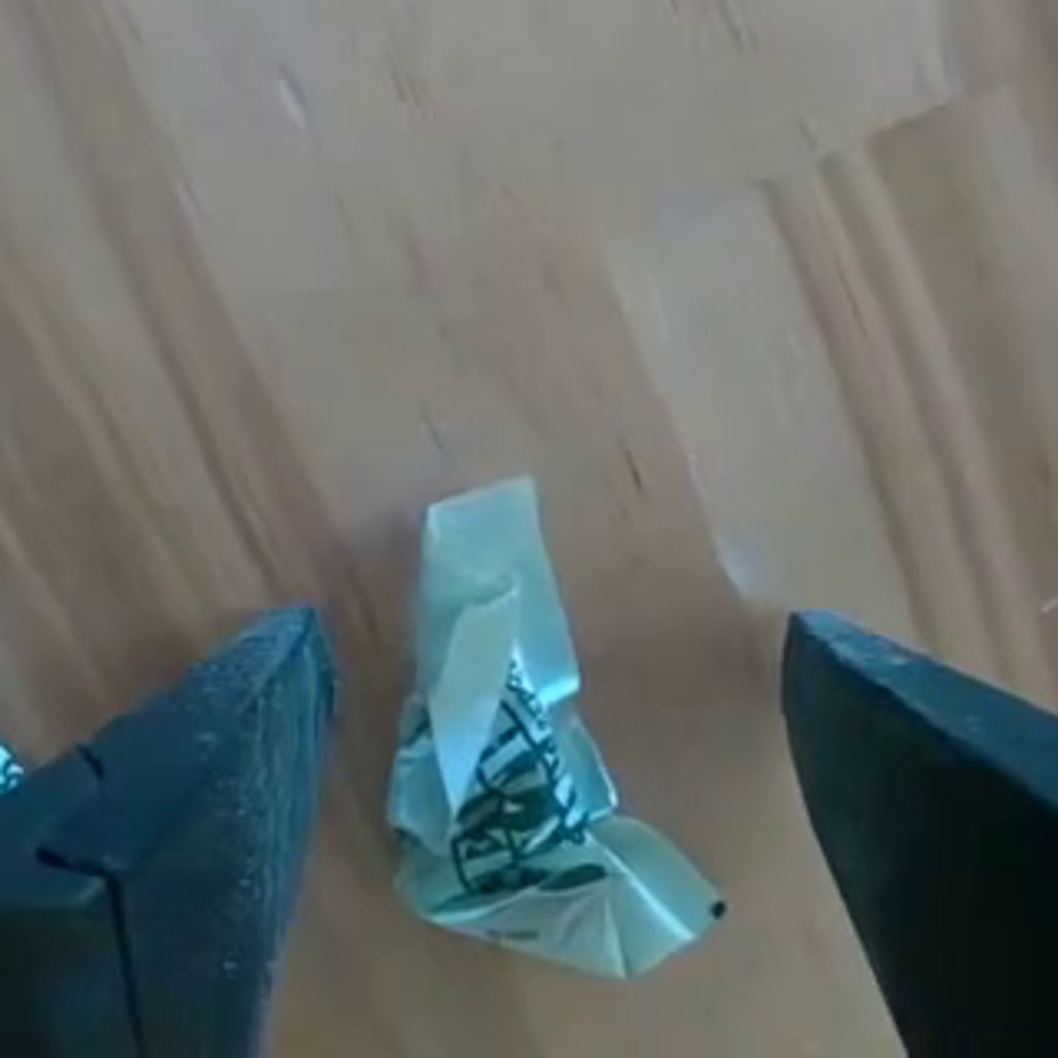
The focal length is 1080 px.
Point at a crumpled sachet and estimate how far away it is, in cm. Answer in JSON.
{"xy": [507, 758], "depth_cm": 9.1}
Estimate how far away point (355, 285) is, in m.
0.088
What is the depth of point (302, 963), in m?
0.098
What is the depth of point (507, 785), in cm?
9.1
